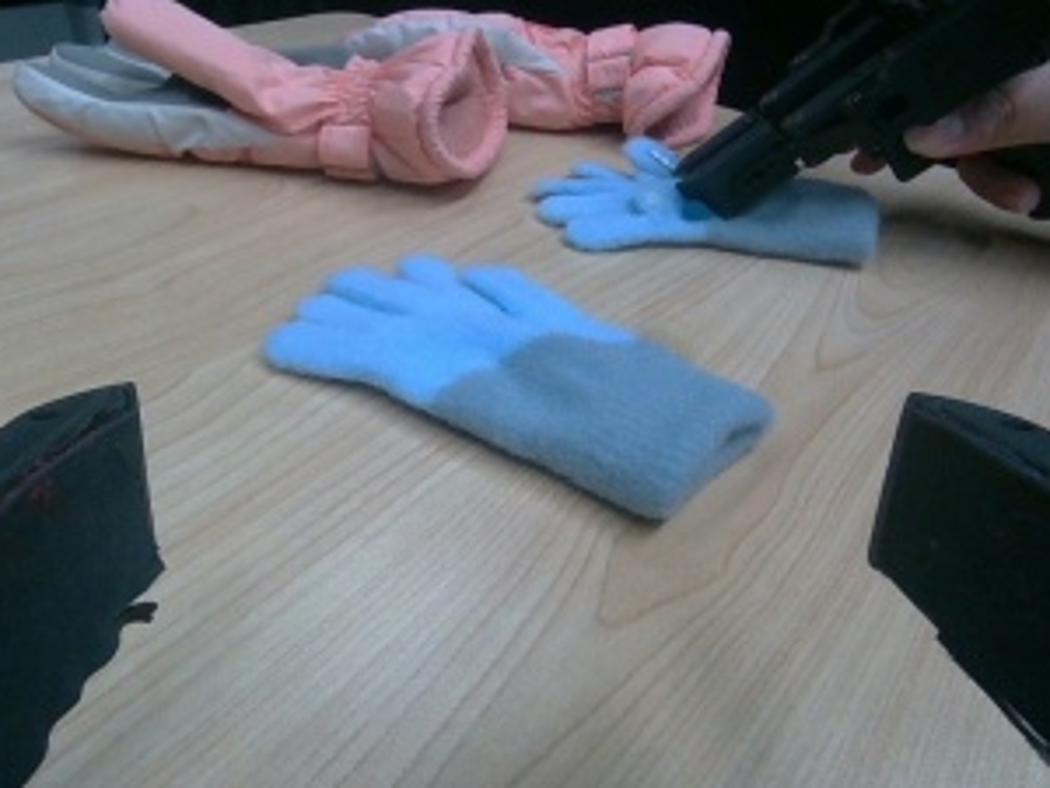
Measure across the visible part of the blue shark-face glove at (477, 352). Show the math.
Physical span ≈ 13.1 cm
Edge pixels: (322, 289), (737, 458)
Span in the image = √((737 - 322)² + (458 - 289)²) = 448 px
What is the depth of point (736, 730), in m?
0.135
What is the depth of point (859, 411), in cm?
21.6
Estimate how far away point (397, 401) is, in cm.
20.8
